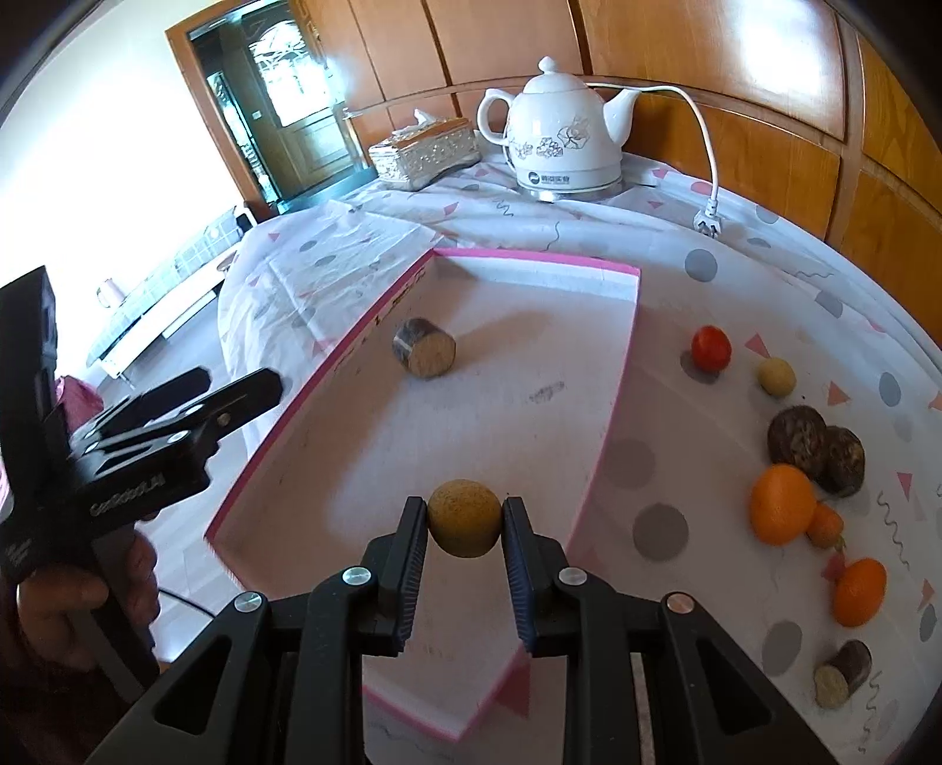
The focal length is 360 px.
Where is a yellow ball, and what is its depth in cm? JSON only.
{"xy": [465, 516], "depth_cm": 10.6}
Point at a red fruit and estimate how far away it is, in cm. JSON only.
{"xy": [711, 349], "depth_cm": 18.6}
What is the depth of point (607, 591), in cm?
6.9
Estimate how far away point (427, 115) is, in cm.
49.0
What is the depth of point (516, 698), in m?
0.12
